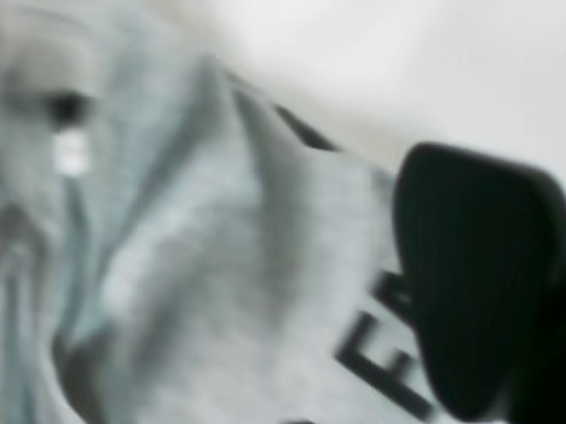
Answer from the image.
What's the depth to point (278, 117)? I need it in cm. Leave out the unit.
26.4
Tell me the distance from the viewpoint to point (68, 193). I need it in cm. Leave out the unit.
24.0
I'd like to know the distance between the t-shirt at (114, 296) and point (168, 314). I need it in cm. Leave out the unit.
2.2
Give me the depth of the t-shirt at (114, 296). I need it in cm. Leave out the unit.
24.7
